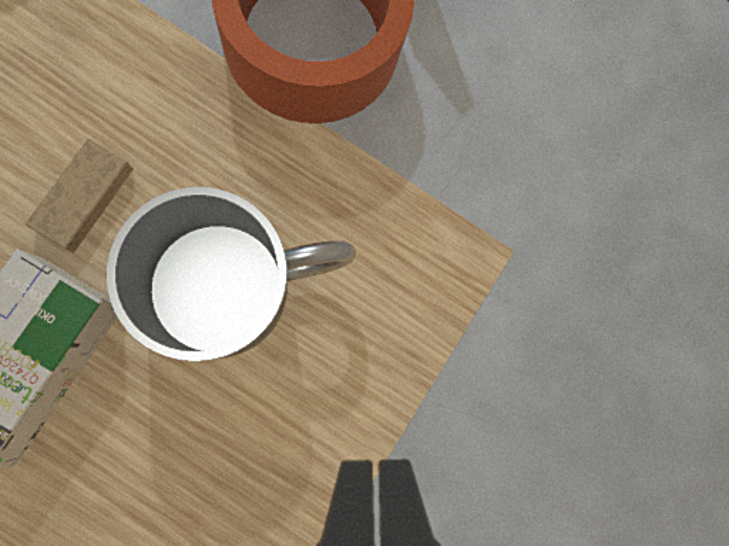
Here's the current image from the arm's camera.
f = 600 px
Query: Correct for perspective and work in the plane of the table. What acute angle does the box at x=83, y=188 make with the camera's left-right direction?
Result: 59 degrees
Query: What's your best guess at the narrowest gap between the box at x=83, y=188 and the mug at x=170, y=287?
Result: 3.6 cm
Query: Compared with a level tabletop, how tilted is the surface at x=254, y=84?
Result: 90 degrees
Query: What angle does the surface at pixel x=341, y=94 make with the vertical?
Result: 0 degrees
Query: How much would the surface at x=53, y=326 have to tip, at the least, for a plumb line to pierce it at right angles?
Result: 0 degrees
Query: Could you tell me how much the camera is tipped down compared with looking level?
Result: 80 degrees
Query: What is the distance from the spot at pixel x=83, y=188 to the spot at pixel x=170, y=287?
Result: 6.6 cm
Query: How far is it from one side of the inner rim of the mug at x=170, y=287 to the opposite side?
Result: 6.7 cm
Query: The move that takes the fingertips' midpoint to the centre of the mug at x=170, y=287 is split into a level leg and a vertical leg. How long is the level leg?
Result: 8.3 cm
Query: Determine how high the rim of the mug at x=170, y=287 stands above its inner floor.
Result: 6.2 cm
